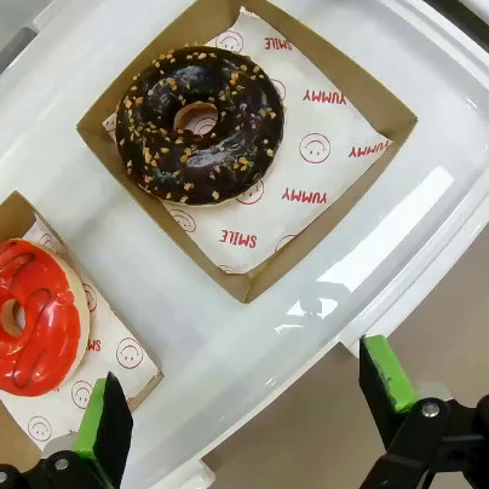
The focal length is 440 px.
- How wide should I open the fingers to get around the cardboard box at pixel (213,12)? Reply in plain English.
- Close to 5.8 in.
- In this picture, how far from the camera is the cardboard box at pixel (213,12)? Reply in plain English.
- The cardboard box at pixel (213,12) sits about 9.6 in away.
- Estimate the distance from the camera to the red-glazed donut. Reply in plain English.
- Roughly 9.1 in.
